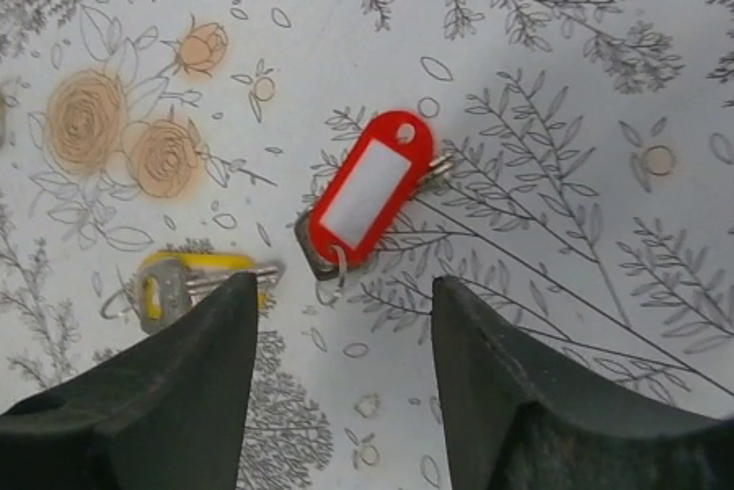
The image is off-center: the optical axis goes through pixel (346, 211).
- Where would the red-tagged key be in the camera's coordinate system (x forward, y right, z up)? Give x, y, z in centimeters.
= (18.4, 1.1, 1.4)
